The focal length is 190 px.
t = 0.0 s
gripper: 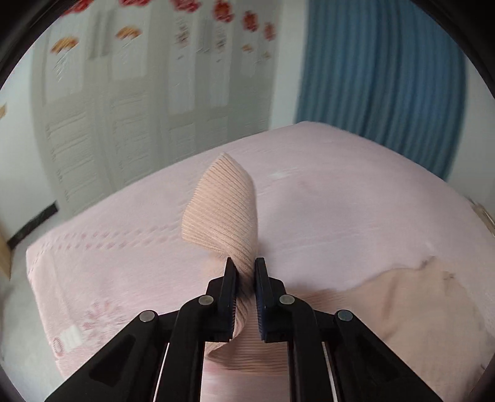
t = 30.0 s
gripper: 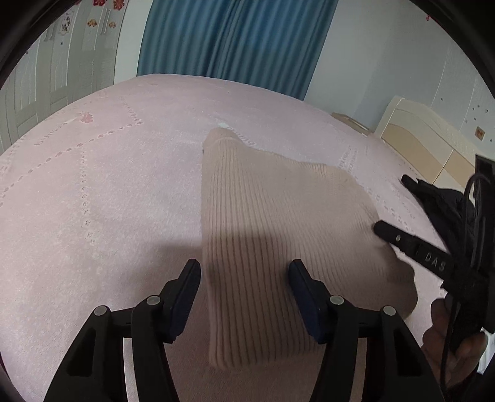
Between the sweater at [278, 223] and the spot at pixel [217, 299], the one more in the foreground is the spot at pixel [217, 299].
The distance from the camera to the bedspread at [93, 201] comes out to 17.4 cm.
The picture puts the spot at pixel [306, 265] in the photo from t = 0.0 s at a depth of 27.0 cm.
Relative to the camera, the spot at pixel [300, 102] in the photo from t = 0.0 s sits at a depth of 179.2 cm.
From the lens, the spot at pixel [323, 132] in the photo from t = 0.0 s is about 109.2 cm away.
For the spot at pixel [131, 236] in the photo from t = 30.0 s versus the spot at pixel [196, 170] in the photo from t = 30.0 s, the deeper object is the spot at pixel [196, 170] in the photo from t = 30.0 s.
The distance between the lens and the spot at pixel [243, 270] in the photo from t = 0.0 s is 10.7 cm.
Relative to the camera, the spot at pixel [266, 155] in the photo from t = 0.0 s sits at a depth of 60.7 cm.
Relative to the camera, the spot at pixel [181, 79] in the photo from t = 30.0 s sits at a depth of 92.5 cm.
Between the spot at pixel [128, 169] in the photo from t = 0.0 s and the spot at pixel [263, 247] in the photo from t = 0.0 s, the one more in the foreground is the spot at pixel [263, 247] in the photo from t = 0.0 s.
